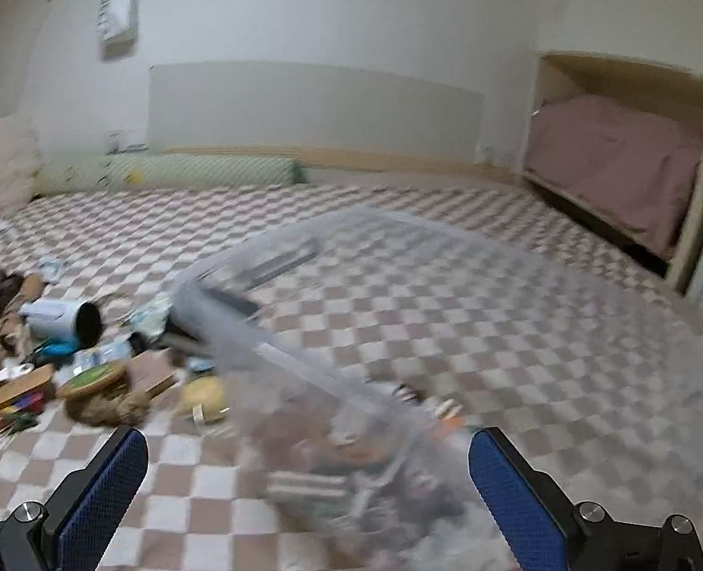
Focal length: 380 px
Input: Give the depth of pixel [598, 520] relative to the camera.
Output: 60 millimetres
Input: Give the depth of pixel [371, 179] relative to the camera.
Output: 1243 millimetres
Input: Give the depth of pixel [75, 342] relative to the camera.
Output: 409 millimetres
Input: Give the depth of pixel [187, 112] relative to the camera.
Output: 1079 millimetres
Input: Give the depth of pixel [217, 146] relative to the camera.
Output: 1160 millimetres
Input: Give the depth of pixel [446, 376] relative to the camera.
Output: 476 millimetres
